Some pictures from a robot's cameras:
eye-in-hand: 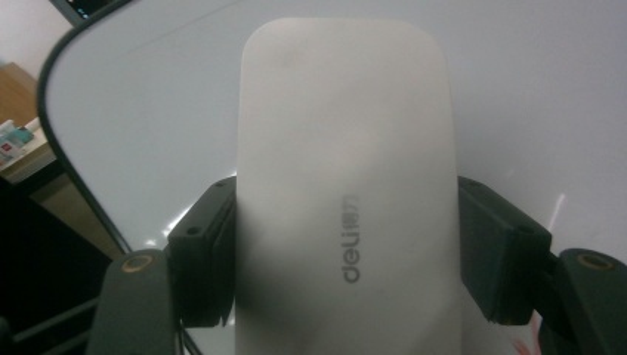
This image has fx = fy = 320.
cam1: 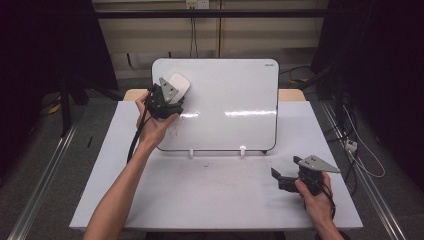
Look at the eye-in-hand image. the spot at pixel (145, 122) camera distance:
11 centimeters
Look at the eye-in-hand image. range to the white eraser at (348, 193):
9 centimeters
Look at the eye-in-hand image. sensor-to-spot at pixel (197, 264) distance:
7 centimeters
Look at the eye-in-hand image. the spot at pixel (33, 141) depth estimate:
126 centimeters
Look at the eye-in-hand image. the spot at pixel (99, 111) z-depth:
11 centimeters
